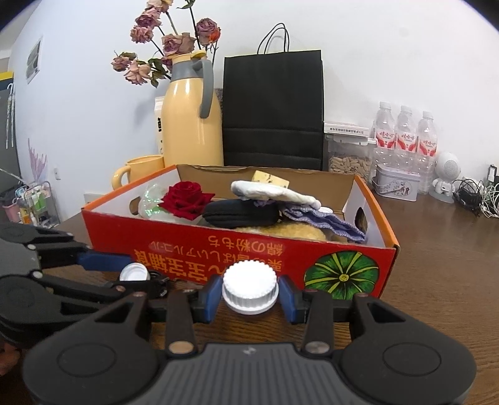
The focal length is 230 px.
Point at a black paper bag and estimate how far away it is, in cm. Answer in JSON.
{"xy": [273, 109], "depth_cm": 50.3}
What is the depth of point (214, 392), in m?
0.04
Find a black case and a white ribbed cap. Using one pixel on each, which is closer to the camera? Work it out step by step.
Black case: at (240, 213), depth ≈ 20.6 cm
White ribbed cap: at (250, 290), depth ≈ 13.6 cm
Compare the depths: 13.6 < 20.6
Closer: white ribbed cap
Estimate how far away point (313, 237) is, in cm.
19.1
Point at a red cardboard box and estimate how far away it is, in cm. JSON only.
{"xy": [193, 246], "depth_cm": 19.2}
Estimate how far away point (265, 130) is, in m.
0.53
